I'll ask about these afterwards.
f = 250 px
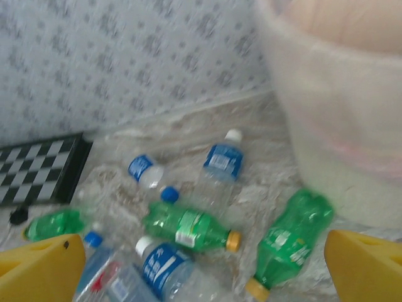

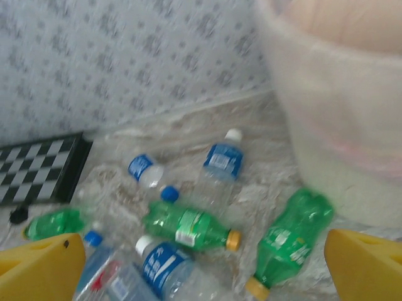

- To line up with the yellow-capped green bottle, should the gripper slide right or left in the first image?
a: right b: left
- a
